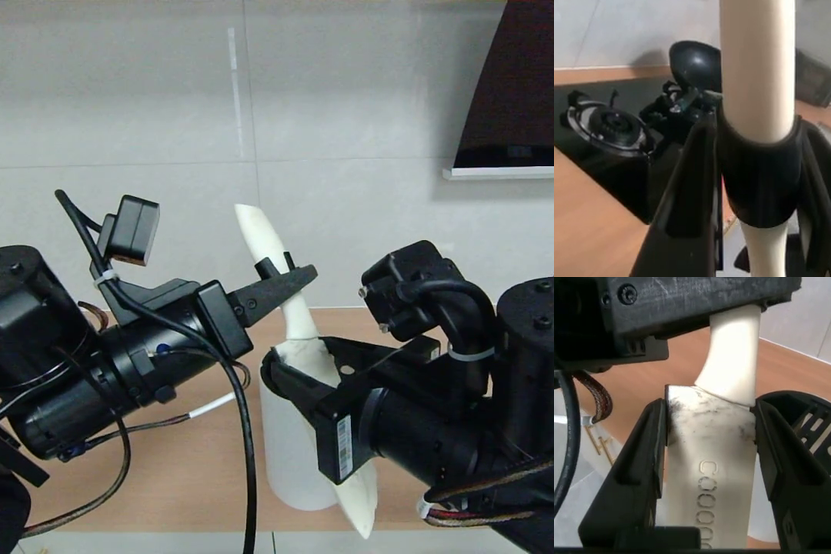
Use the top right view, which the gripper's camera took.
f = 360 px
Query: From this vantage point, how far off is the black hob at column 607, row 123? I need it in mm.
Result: 818 millimetres.
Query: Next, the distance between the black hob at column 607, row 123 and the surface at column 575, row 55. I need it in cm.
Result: 28 centimetres.
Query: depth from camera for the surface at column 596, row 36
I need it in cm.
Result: 99 centimetres.
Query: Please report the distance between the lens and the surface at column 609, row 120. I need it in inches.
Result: 33 inches.
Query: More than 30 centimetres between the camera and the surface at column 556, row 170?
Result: Yes.
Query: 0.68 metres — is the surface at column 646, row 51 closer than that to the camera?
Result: No.
